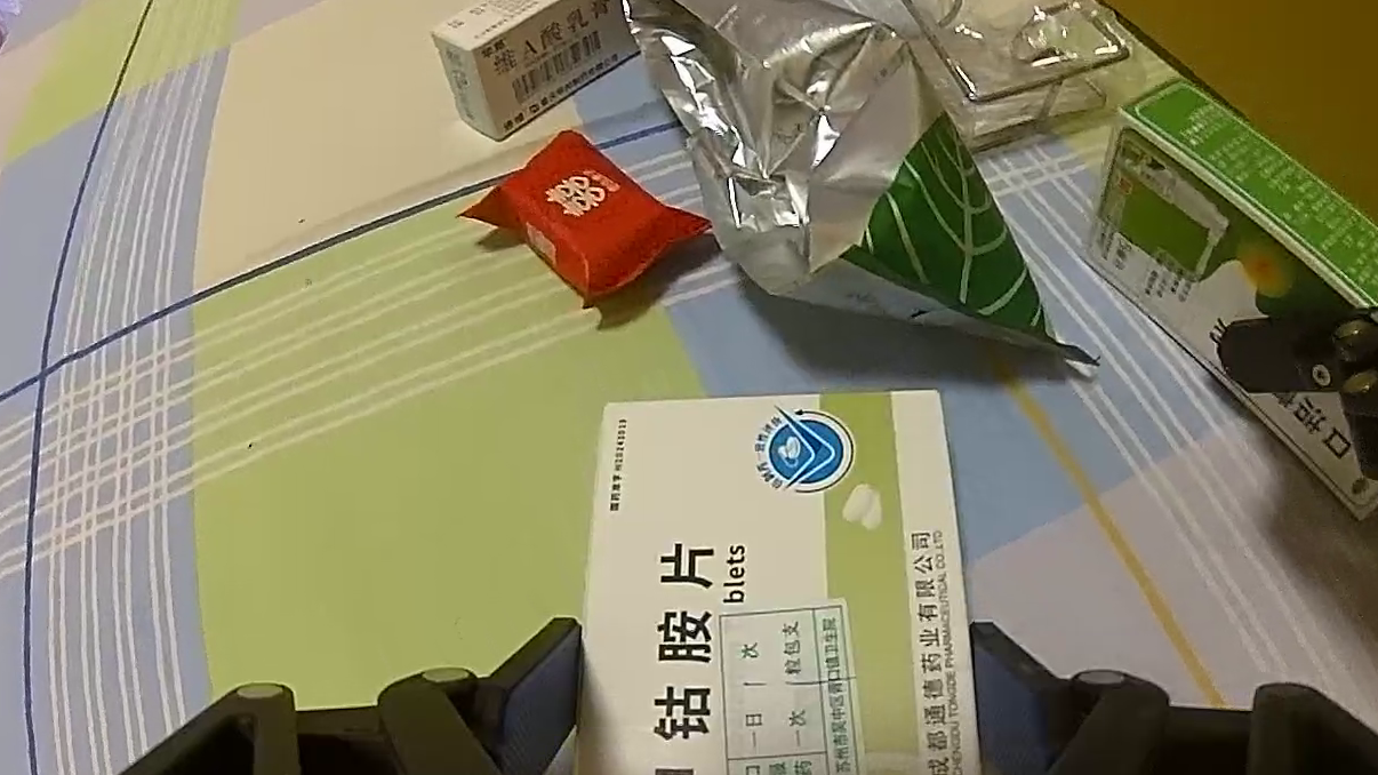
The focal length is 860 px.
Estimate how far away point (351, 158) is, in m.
0.262
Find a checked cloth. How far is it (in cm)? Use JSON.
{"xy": [222, 413], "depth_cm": 21.1}
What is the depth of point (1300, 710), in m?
0.081
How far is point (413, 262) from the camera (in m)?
0.237
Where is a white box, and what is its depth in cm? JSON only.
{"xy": [770, 618], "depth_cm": 14.6}
